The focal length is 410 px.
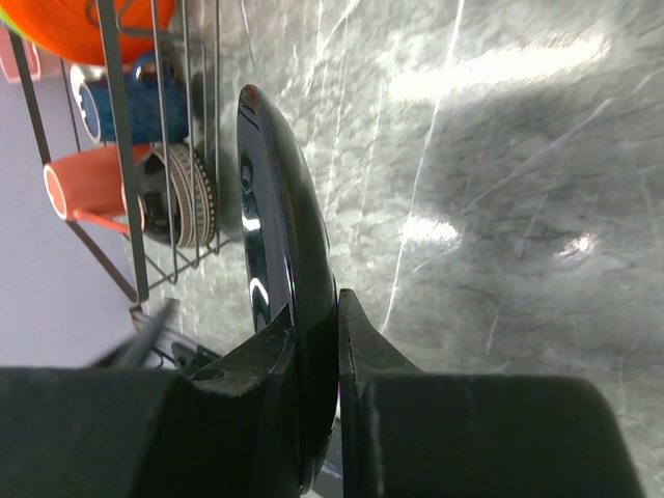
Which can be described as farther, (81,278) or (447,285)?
(81,278)

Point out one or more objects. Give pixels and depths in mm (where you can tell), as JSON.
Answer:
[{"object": "black plate", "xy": [275, 208]}, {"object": "table", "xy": [498, 208], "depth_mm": 228}]

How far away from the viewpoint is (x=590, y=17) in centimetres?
17.4

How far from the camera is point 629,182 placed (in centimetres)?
18.1

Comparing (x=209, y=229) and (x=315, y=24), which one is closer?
(x=315, y=24)

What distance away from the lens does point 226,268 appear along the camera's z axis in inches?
18.92

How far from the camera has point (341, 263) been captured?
13.13 inches

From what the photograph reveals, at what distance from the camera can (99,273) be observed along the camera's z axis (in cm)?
76.9

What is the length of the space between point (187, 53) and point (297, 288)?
0.368 meters

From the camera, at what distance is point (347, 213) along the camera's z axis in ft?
1.028

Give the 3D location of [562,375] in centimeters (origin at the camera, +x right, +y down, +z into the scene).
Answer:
(12.6, 7.2, 22.9)

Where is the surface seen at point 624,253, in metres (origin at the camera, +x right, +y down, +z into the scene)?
(0.135, 0.003, 0.191)

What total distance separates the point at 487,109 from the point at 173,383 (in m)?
0.222

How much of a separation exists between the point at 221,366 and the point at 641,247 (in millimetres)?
195

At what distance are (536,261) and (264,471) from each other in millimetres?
201

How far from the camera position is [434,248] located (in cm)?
26.6

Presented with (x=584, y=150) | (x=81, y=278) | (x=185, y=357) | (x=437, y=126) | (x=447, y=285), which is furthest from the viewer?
(x=81, y=278)

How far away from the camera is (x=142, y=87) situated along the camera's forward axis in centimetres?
35.0
